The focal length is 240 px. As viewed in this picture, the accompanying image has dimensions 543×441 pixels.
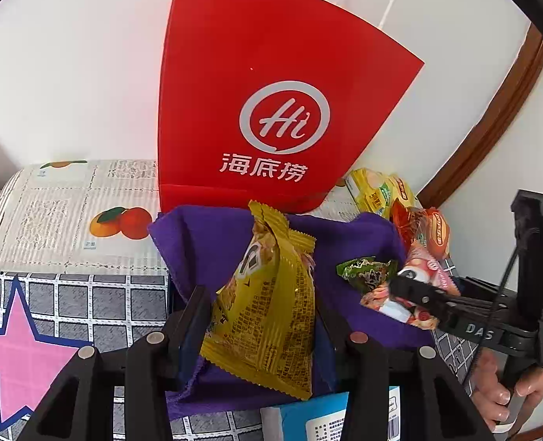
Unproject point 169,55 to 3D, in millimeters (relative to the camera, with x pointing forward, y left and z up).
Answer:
(131, 71, 120)

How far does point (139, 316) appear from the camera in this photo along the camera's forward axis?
0.640 ft

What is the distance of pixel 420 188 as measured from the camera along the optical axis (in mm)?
620

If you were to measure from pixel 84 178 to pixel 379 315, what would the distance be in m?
0.461

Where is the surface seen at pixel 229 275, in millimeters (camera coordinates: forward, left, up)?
(257, 46, -61)

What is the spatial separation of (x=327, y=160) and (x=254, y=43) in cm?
15.5

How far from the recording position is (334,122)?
21.6cm

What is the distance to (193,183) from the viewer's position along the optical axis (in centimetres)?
25.7

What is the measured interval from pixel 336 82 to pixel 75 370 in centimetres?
24.3

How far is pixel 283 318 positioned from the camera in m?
0.088

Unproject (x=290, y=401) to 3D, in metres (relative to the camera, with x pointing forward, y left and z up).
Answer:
(0.163, -0.019, -0.155)

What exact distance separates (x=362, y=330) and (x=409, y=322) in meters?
0.101

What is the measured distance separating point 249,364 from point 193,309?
3.6 centimetres

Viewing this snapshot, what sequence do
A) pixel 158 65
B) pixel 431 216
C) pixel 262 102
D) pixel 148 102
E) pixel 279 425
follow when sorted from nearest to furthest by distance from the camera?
pixel 279 425 < pixel 262 102 < pixel 158 65 < pixel 148 102 < pixel 431 216

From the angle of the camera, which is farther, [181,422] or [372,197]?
[372,197]

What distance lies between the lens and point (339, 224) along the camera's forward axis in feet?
1.067

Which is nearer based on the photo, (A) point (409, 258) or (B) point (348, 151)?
(A) point (409, 258)

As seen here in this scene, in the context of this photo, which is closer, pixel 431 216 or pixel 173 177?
pixel 173 177

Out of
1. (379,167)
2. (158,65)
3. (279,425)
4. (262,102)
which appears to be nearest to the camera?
(279,425)

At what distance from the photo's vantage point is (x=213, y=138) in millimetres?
210

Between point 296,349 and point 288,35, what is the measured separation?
0.194m

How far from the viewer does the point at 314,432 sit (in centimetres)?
13.2

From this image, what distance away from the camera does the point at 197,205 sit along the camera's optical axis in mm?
260
